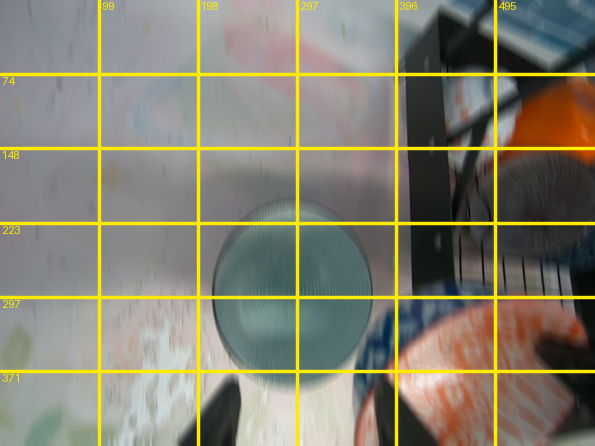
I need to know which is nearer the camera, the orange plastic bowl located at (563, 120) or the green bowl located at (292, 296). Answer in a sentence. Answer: Out of the orange plastic bowl located at (563, 120) and the green bowl located at (292, 296), closest to the camera is the green bowl.
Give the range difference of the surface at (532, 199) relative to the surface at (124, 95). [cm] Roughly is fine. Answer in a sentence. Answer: The additional distance from the camera to the surface at (532, 199), beyond the surface at (124, 95), is 5 centimetres.
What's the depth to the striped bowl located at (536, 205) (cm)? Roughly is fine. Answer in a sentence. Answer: Seen from the camera, the striped bowl located at (536, 205) lies at a depth of 29 centimetres.
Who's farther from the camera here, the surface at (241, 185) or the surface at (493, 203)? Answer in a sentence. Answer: Comparing the surface at (493, 203) and the surface at (241, 185), the more distant object is the surface at (493, 203).
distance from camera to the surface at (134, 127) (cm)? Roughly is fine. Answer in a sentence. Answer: As far as I can tell, the surface at (134, 127) is 24 centimetres from the camera.
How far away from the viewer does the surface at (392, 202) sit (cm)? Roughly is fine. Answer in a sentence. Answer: From the lens, the surface at (392, 202) is about 30 centimetres away.
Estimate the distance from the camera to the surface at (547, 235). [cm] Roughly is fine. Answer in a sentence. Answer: From the lens, the surface at (547, 235) is about 27 centimetres away.
